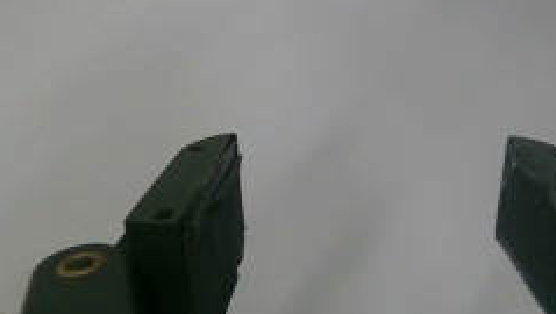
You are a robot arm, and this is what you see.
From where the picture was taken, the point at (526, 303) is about 16 cm away.
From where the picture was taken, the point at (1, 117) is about 19 cm away.
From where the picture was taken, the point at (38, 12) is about 21 cm away.
